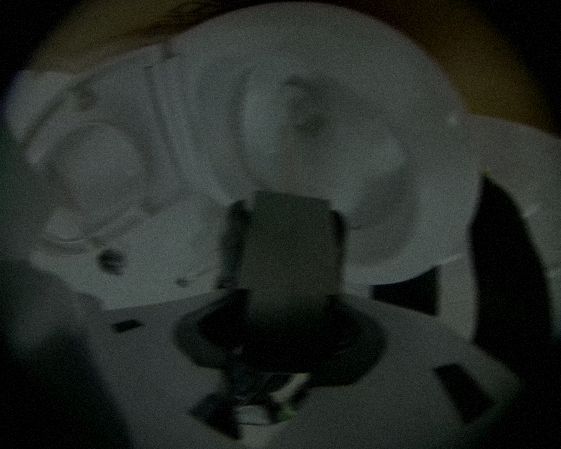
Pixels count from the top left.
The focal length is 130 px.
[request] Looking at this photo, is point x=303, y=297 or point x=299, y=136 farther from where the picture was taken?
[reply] Probably point x=299, y=136.
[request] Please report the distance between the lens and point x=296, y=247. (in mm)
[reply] It's about 92 mm away.
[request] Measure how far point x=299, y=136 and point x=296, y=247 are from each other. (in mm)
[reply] About 404 mm, straight-line.
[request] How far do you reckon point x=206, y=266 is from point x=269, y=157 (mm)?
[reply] Approximately 958 mm.
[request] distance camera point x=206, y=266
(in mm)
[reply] The depth is 945 mm.
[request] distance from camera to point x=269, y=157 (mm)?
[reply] It's roughly 358 mm from the lens.
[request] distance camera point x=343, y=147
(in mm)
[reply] Approximately 281 mm.
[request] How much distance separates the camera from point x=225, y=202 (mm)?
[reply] Roughly 337 mm.
